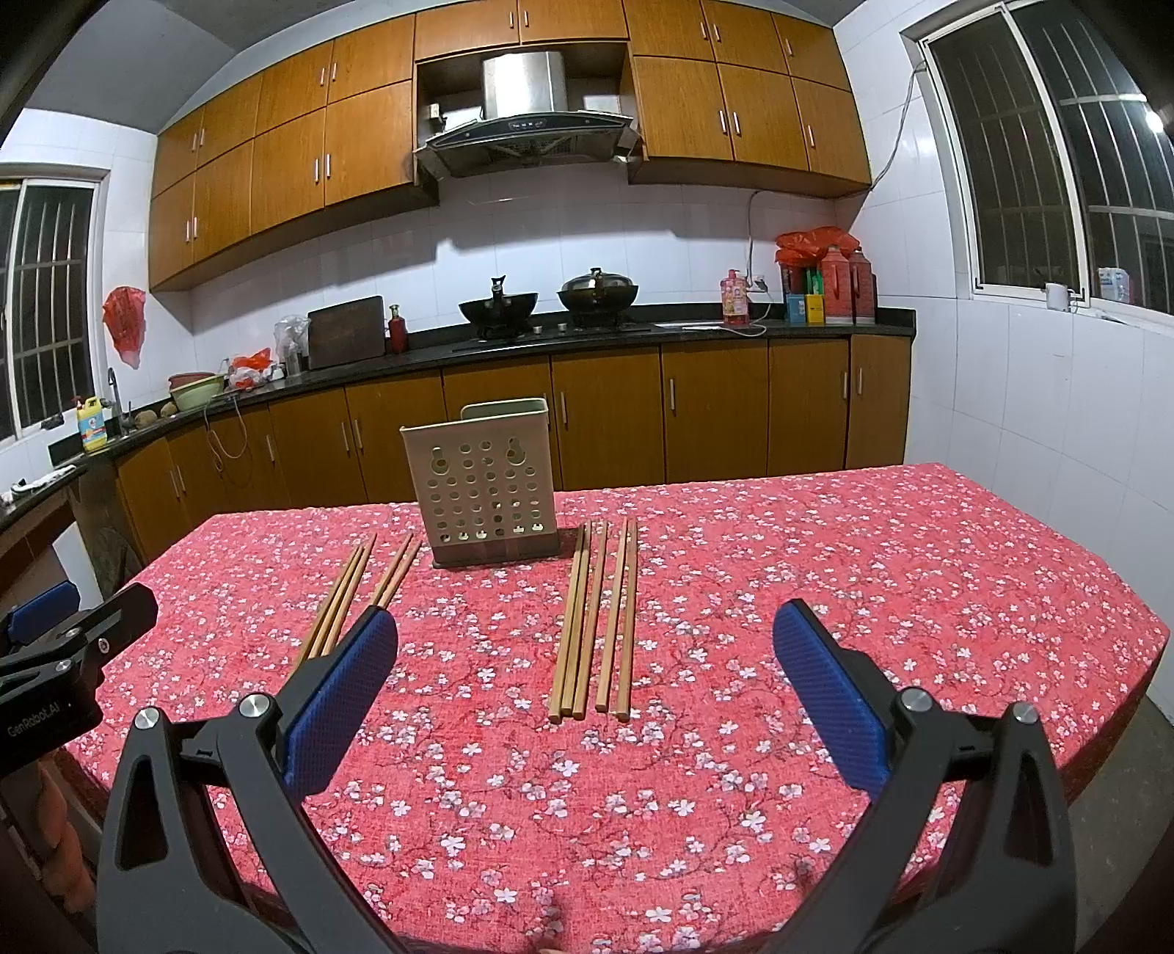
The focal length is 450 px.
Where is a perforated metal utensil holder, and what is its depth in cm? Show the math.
Pixel: (483, 478)
Edge pixels: (473, 404), (488, 563)
Span in the image = sqrt((488 - 473)^2 + (563 - 404)^2) = 160 px
Physical span ≈ 15.7 cm
Distance from the camera = focal length * physical span / span in the image = 450 * 15.7 / 160 = 44.2 cm
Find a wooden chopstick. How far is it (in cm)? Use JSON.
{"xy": [601, 534], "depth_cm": 47.0}
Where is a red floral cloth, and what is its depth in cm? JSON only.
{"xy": [491, 826], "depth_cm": 17.5}
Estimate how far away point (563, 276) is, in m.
1.919
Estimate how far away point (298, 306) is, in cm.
184.1
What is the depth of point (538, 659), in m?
0.300
